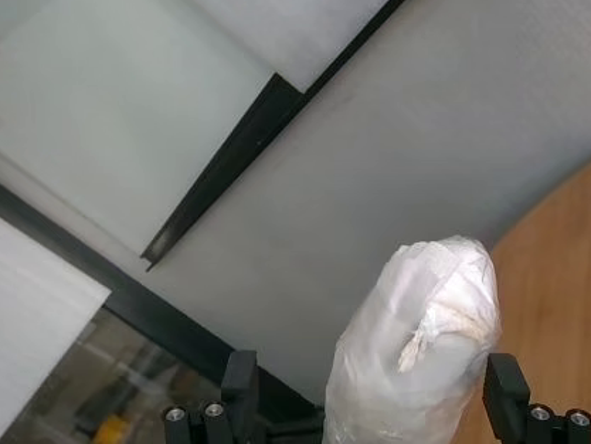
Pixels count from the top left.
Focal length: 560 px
1. Depth of the bag @ [414, 358] from the viewer? Round it.
The bag @ [414, 358] appears at a camera distance of 16 cm.
2. In this image, is the spot at pixel [366, 318] over 7 cm away from the camera?
Yes
3. which one is more distant the spot at pixel [499, 385] or the spot at pixel [6, 217]
Looking at the spot at pixel [499, 385] and the spot at pixel [6, 217], the one further back is the spot at pixel [6, 217].
4. Not the pixel distance, the real one: how far is the spot at pixel [43, 236] from the spot at pixel [499, 385]? Round it.
distance from the spot at pixel [43, 236] to the spot at pixel [499, 385] is roughly 229 cm
5. Where along the depth axis is the spot at pixel [390, 109], counting from the camera? Round it.
From the viewpoint of this photo, the spot at pixel [390, 109] is 68 cm away.
6. Say the depth of the spot at pixel [43, 236]. Round it.
The camera sees the spot at pixel [43, 236] at a depth of 221 cm.
7. What's farther from the viewpoint: the spot at pixel [420, 182] or the spot at pixel [483, 104]?
Comparing the spot at pixel [483, 104] and the spot at pixel [420, 182], the more distant object is the spot at pixel [420, 182].
8. What's the 3D distance the bag @ [414, 358] to the spot at pixel [390, 109]? Round it.
Straight-line distance, the bag @ [414, 358] to the spot at pixel [390, 109]: 56 cm.
